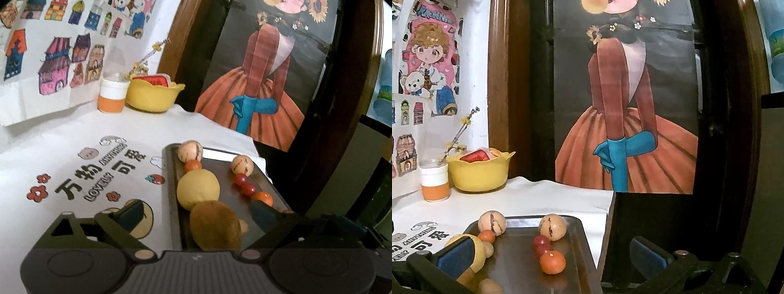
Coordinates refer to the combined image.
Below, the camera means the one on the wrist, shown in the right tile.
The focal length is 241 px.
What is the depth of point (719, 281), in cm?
5.8
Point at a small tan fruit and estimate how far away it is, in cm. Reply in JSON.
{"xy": [492, 289], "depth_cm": 23.2}
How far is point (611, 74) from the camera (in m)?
0.863
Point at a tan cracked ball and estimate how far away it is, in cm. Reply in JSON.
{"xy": [492, 222], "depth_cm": 38.8}
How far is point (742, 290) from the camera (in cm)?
5.1
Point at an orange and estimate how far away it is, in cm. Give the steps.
Position in the image: (552, 262)
Opposite edges: (540, 266), (565, 258)
Span in the image = √((565 - 540)² + (266 - 258)²) = 26 px
Real span ≈ 3.2 cm
Depth = focal length · real span / span in the image = 241 · 3.2 / 26 = 29.7 cm
